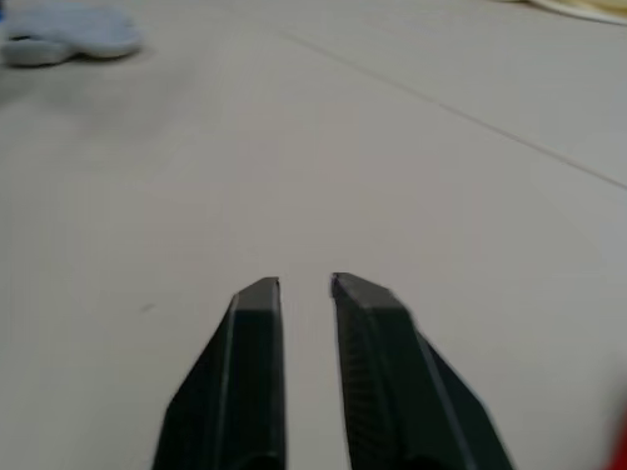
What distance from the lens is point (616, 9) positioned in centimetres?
62.5

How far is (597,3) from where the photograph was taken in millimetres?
634

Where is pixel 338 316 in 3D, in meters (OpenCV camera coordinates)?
(0.005, 0.015, 0.092)

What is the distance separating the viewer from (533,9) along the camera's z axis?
2.191 ft

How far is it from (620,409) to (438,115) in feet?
0.838

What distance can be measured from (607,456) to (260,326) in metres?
0.170

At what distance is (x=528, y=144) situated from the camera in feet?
1.186

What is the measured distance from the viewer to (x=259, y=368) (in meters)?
0.066

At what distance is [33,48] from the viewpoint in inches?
16.80

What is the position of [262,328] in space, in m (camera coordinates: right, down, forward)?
(-0.008, 0.014, 0.072)

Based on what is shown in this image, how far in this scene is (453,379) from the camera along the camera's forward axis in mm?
68

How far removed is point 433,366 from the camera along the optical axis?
0.069 m

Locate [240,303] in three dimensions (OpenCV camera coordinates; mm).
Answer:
(-12, 11, 79)

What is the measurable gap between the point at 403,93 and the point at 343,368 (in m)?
0.375

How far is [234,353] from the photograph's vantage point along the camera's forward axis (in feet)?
0.223
